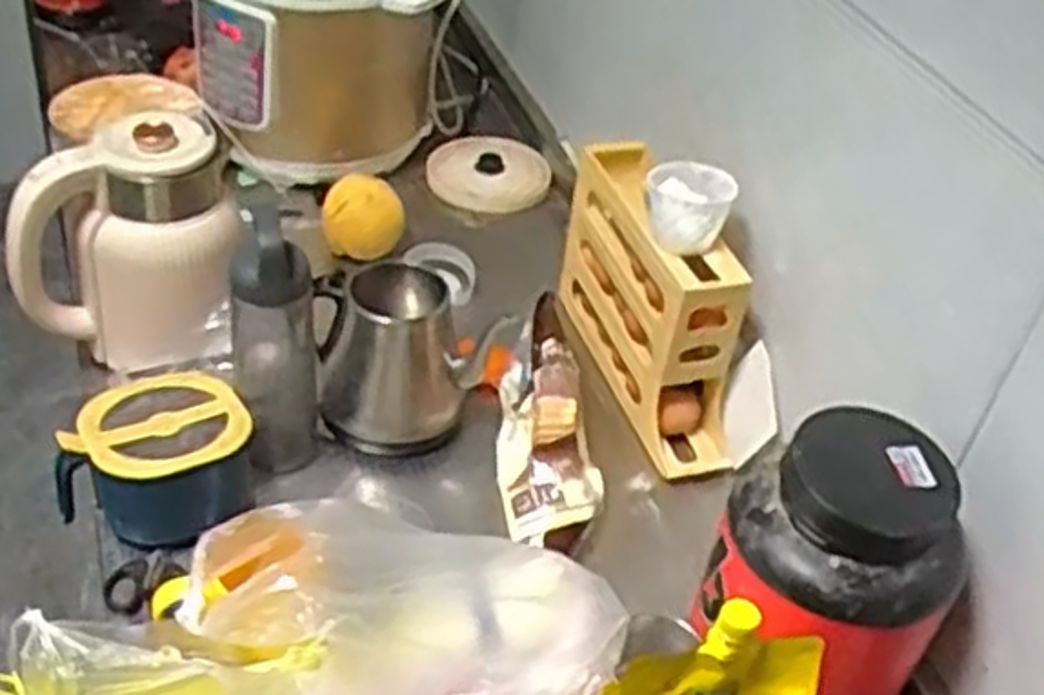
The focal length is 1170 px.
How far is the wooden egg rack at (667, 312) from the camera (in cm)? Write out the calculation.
Endpoints: (571, 203), (729, 466)
Real size ≈ 29.3 cm
Size in pixels = √((729 − 571)² + (466 − 203)²) = 307 px
Depth = focal length × real size ÷ size in pixels = 1170 × 29.3 ÷ 307 = 111.7 cm
